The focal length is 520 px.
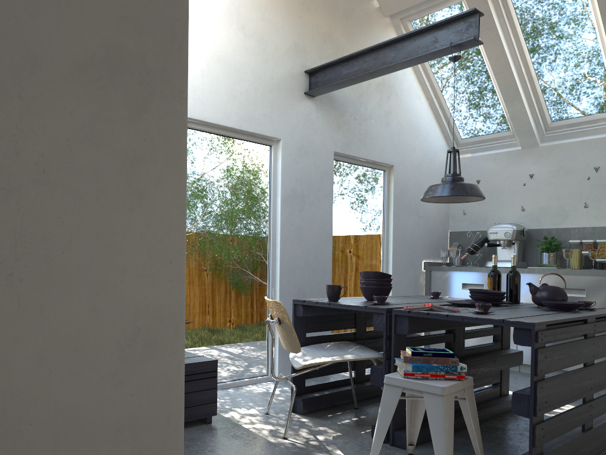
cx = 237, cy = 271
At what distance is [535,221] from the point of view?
219 inches

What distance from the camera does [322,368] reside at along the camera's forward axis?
3817 mm

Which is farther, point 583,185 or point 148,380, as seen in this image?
point 583,185

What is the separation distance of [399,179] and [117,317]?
470cm

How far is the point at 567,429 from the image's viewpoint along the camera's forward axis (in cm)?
264

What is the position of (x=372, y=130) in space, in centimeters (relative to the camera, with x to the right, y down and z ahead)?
(139, -146, 533)

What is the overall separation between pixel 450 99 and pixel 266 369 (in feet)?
12.5

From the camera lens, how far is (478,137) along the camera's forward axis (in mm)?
6060

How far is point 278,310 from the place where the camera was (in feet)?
10.3

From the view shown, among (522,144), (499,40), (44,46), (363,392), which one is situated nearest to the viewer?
(44,46)

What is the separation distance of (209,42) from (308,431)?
116 inches

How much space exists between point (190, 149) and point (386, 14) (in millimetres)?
2916

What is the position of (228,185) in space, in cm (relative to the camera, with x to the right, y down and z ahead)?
(-8, -72, 429)

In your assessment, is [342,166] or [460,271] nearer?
[342,166]

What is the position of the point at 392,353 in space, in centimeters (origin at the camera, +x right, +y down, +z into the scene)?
(88, 47, 298)

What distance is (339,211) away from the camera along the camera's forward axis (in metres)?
5.15

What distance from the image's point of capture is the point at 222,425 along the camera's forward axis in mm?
3303

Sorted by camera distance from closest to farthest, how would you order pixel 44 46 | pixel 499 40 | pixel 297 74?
pixel 44 46 → pixel 297 74 → pixel 499 40

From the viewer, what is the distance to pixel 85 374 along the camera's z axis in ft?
5.17

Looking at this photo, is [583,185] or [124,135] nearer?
[124,135]

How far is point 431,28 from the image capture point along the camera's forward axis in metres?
3.77

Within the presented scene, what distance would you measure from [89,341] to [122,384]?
18 cm

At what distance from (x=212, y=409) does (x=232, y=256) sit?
143cm
